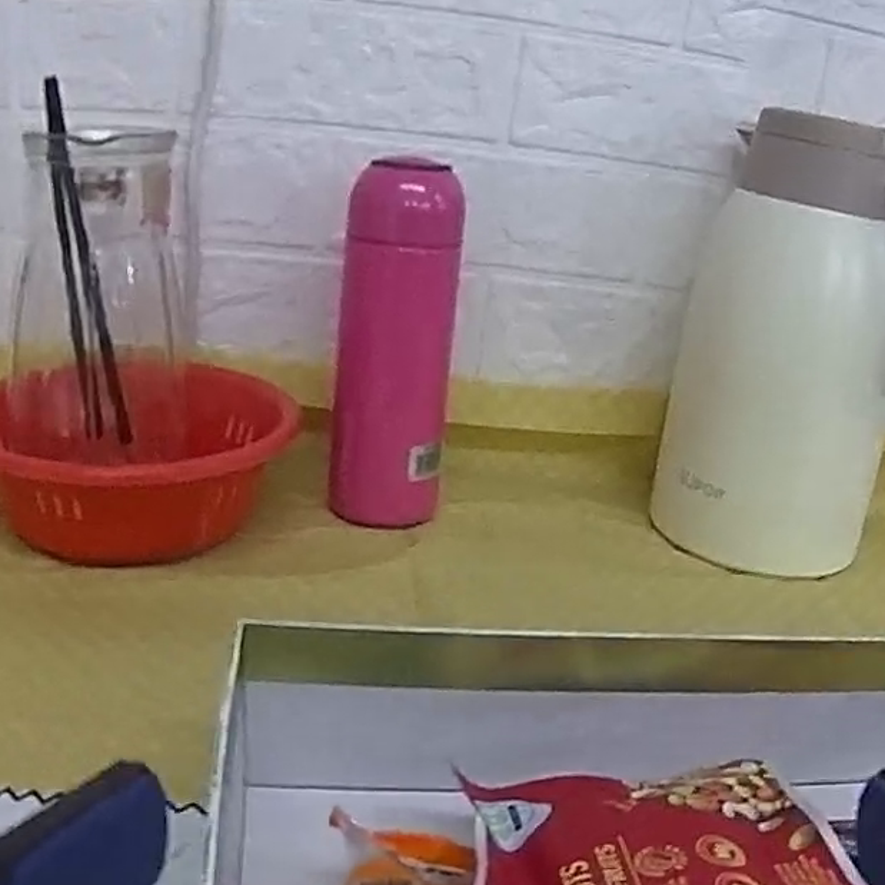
The cream thermos jug vs the orange basket near (72, 511), which is nearer the lens?
A: the cream thermos jug
B: the orange basket
Answer:
B
Teleop here, how wide is the pink bottle so I can set the jaws?
A: 10.2 cm
B: 6.2 cm
C: 16.8 cm
Answer:
B
What size is the pink bottle along its longest edge?
A: 50.2 cm
B: 31.9 cm
C: 78.9 cm
D: 20.3 cm
Answer:
D
